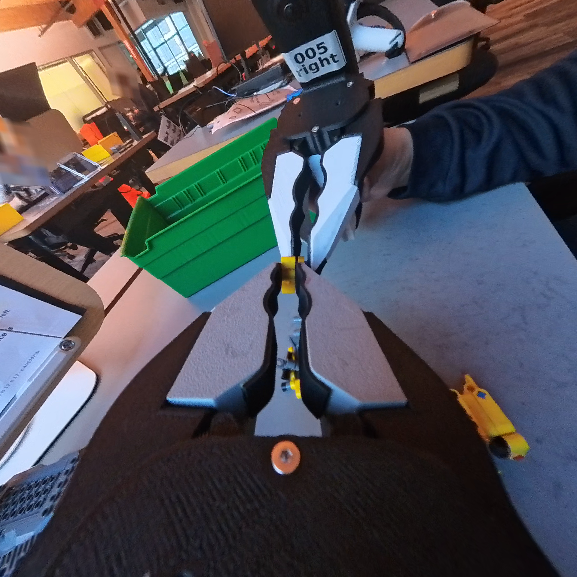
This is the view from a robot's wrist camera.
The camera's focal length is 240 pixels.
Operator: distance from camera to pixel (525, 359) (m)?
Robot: 0.161 m
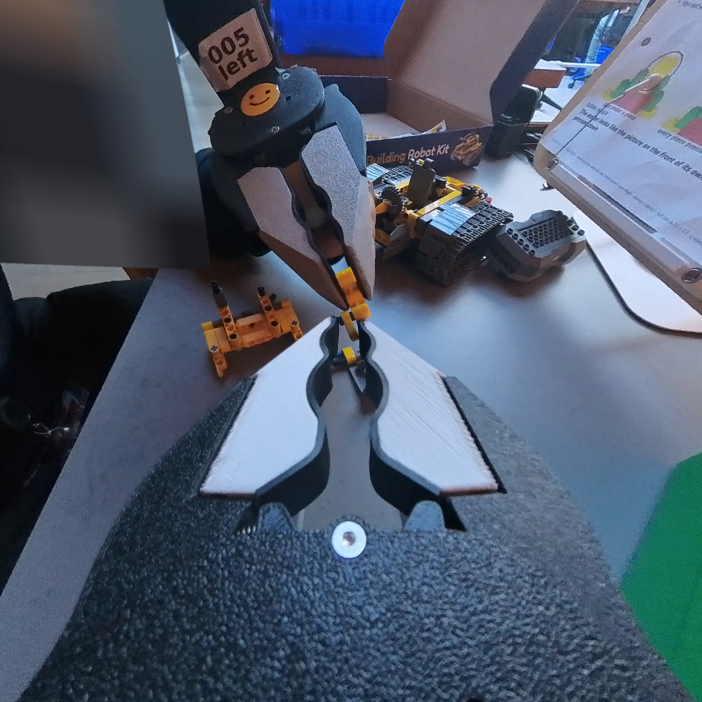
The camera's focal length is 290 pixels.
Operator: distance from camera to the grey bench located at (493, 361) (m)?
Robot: 0.253 m
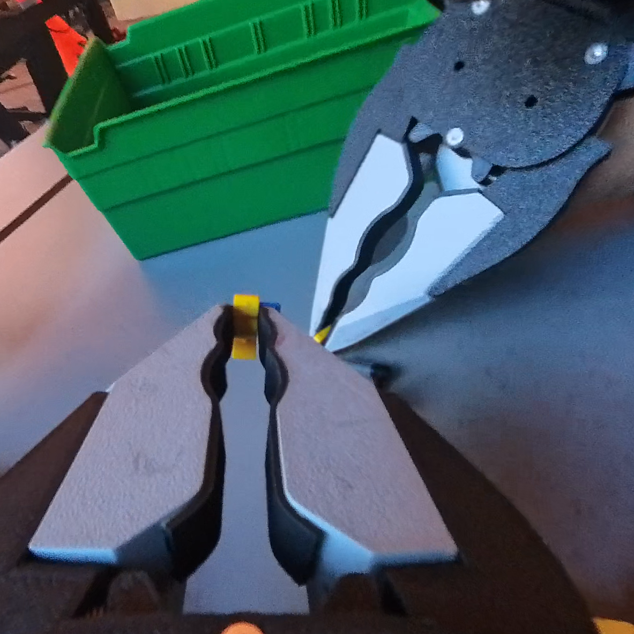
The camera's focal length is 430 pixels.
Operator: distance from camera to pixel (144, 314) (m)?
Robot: 0.278 m
